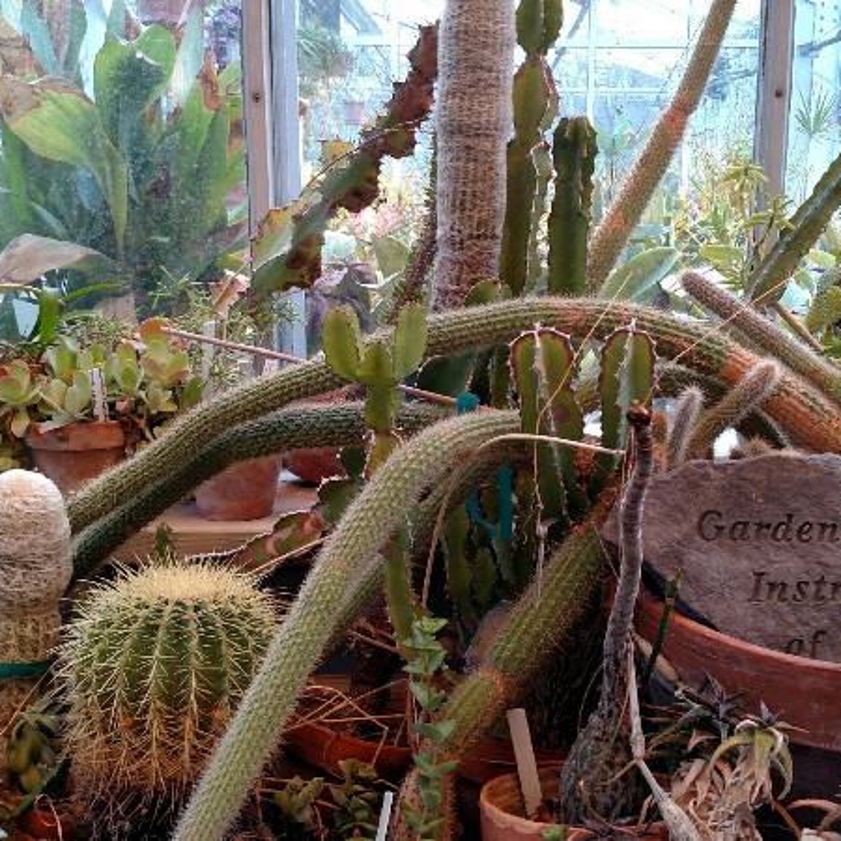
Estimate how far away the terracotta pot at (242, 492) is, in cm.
123.7
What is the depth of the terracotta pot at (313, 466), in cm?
142.2
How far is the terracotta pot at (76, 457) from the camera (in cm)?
121.7
